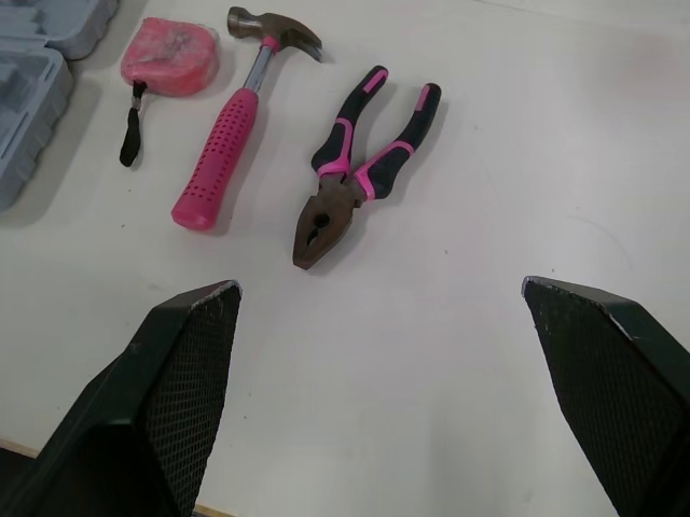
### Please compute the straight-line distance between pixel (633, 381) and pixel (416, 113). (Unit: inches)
8.9

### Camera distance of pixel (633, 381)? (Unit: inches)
2.6

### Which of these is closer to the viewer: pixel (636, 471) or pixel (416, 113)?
pixel (636, 471)

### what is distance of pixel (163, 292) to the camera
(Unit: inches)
8.5

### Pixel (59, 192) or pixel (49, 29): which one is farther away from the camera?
pixel (49, 29)

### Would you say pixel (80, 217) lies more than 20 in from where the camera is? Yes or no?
No

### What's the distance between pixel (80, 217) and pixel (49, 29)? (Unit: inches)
6.6

